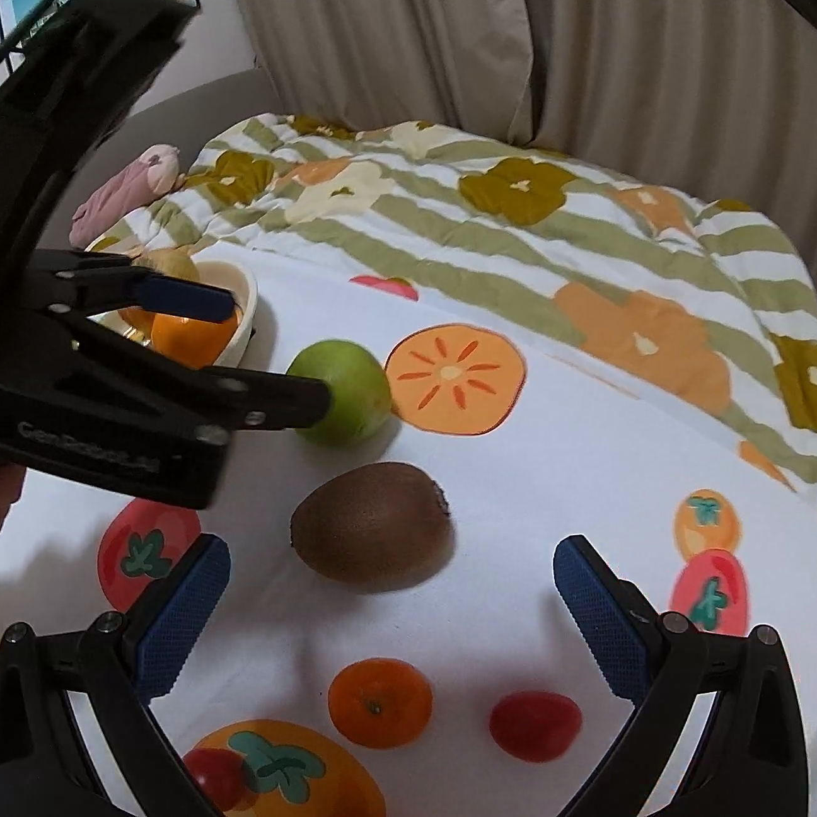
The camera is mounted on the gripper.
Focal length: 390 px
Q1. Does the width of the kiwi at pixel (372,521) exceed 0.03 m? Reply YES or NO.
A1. YES

